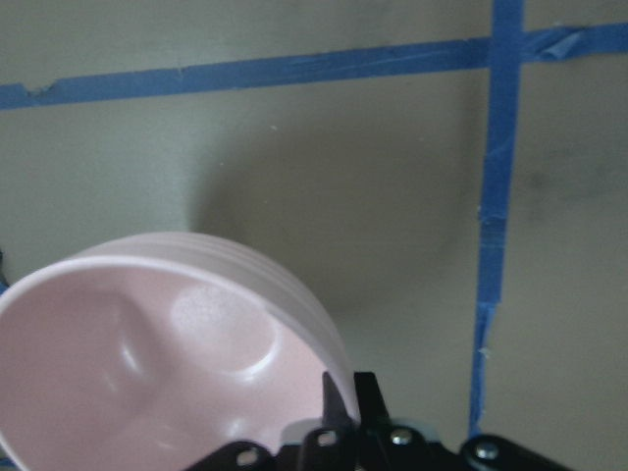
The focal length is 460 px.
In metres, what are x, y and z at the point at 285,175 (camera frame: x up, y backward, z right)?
(0.025, -0.186, -0.012)

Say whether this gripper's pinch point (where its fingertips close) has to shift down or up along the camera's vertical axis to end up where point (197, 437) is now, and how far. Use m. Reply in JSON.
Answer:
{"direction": "down", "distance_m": 0.022}

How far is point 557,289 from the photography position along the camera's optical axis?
0.615 ft

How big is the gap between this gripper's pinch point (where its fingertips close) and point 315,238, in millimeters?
68

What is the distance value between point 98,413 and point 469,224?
156 millimetres

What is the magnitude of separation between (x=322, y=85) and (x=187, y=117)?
0.184ft

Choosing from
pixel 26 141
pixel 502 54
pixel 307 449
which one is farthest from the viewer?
pixel 26 141

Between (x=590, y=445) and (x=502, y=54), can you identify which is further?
(x=590, y=445)

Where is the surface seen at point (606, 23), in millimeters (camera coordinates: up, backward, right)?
(69, -145, 93)

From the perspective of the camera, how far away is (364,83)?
0.166m

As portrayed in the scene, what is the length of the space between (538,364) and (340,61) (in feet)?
0.515

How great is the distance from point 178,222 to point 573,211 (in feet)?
0.535

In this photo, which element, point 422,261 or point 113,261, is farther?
point 422,261

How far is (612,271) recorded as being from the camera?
0.180m

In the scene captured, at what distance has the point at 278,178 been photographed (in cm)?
18.7

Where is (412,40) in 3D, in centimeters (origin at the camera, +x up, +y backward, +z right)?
(6.8, -15.7, 3.3)

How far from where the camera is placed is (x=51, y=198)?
211 mm

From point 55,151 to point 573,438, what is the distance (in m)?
0.276

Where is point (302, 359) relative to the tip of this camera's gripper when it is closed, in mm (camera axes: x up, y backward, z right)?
(9, -19, -17)

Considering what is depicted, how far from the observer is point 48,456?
14.6 centimetres

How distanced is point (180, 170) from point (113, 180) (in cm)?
3.3

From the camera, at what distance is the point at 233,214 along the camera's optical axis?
0.198 metres

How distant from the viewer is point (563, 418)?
8.48 inches

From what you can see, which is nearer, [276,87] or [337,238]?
[276,87]

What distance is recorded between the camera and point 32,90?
0.189 meters

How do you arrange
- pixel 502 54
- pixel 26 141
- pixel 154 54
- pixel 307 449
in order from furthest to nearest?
pixel 26 141 → pixel 154 54 → pixel 502 54 → pixel 307 449

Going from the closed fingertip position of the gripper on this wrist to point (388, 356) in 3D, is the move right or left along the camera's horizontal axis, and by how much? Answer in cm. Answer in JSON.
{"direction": "right", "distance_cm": 2.2}
